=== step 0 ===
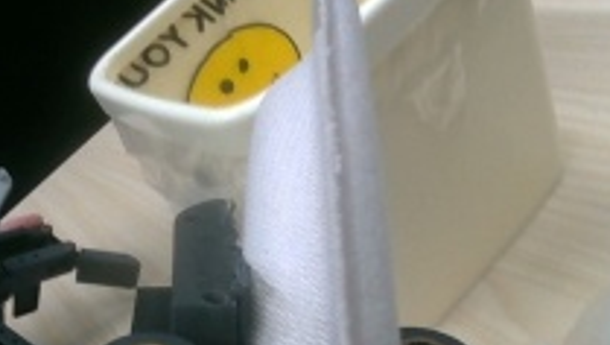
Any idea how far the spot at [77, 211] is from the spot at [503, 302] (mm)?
369 millimeters
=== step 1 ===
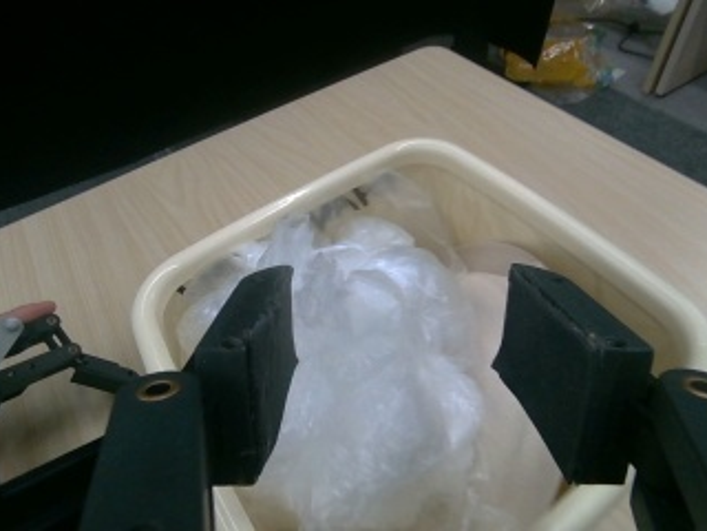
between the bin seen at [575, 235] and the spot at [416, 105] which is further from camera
The spot at [416, 105]
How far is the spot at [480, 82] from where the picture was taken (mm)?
522 millimeters
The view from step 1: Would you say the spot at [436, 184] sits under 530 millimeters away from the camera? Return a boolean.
True
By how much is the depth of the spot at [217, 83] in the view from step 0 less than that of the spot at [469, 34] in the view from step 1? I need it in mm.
1211 millimeters
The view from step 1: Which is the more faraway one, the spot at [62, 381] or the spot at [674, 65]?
The spot at [674, 65]
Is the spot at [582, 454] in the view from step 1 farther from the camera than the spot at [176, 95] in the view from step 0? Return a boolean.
False
